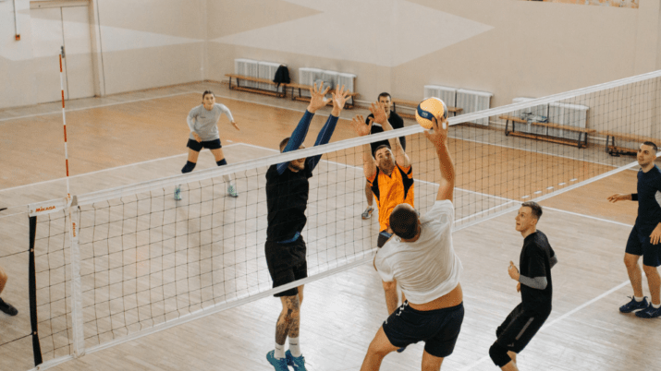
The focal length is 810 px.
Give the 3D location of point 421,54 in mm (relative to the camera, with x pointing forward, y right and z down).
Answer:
(18279, 2045, -2952)

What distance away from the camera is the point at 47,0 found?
19.6 meters

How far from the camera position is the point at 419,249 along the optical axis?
526 centimetres

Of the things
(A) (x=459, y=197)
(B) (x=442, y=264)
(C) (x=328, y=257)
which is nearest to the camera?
(B) (x=442, y=264)

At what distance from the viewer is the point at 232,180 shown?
13.0 meters

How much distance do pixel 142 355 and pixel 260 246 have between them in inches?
123

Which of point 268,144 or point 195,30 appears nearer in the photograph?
point 268,144

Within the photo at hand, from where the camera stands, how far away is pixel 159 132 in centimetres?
1710

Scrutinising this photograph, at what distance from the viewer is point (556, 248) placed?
1040cm

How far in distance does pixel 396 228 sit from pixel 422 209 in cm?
654

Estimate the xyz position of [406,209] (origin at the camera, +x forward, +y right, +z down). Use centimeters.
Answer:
(510, 48, 15)

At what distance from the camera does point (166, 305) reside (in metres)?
8.78

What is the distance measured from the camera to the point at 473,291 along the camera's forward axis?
9.07 m

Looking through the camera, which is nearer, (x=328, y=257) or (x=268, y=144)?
(x=328, y=257)

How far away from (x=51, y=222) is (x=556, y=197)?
7569 mm

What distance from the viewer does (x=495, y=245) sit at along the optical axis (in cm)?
1053

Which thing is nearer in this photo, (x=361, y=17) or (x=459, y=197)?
(x=459, y=197)

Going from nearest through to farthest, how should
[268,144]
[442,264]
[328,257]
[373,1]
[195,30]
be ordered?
[442,264] → [328,257] → [268,144] → [373,1] → [195,30]

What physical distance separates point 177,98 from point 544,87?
929cm

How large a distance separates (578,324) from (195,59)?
16.6 m

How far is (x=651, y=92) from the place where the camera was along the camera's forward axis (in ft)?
49.4

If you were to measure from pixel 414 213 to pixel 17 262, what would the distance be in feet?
22.0

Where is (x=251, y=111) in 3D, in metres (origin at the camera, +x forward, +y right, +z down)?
(19.12, -1.82, -1.73)
